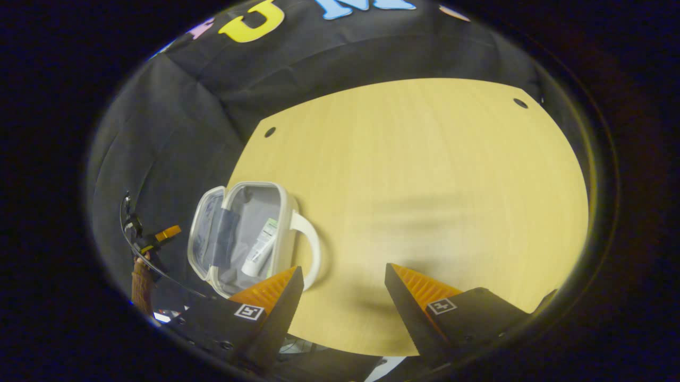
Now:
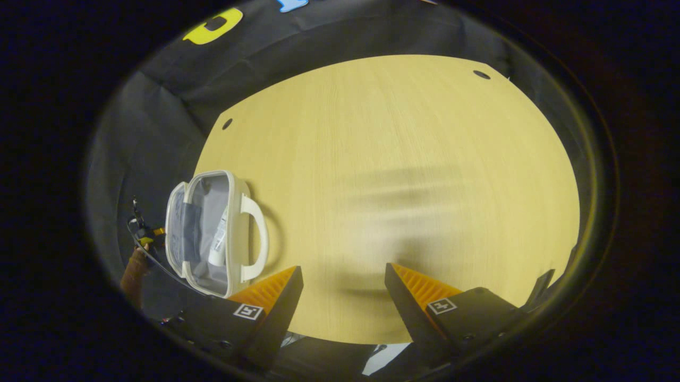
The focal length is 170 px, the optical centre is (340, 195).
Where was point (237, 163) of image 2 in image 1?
[283, 176]
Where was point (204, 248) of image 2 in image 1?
[236, 256]
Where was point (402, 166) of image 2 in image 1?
[455, 197]
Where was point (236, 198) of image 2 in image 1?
[287, 213]
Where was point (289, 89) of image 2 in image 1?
[337, 104]
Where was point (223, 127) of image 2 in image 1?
[265, 135]
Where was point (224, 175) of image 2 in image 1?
[273, 188]
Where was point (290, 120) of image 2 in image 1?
[343, 137]
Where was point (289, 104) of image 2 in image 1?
[340, 121]
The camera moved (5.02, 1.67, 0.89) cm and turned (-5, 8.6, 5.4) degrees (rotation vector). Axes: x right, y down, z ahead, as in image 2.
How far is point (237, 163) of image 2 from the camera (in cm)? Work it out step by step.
In image 1: (283, 176)
Lens distortion: too large to triangulate
Depth ~ 35.2 cm
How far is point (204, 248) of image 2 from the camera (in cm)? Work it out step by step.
In image 1: (236, 256)
Lens distortion: too large to triangulate
Depth ~ 29.7 cm
